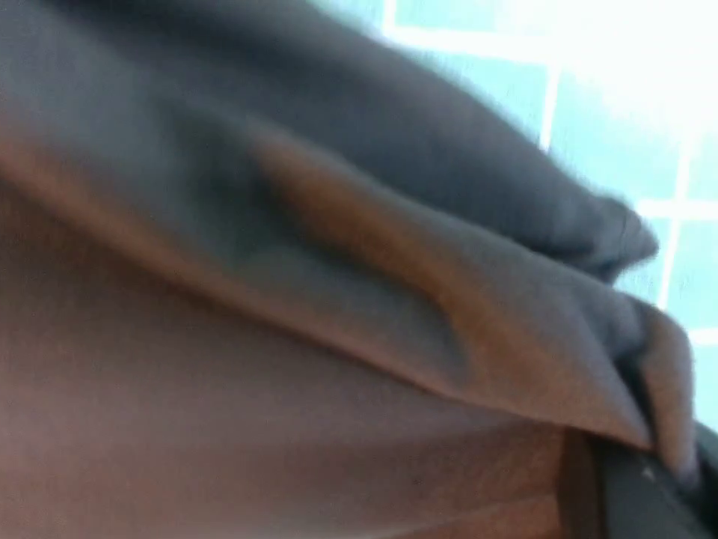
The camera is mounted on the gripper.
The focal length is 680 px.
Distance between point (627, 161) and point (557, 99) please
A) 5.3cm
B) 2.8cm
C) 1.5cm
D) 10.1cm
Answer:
B)
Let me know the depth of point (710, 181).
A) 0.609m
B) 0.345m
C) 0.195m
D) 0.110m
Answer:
C)
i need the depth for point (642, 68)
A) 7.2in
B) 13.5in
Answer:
A)
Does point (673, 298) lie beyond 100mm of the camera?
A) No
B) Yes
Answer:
B)
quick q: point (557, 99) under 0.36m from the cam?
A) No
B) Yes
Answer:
B)
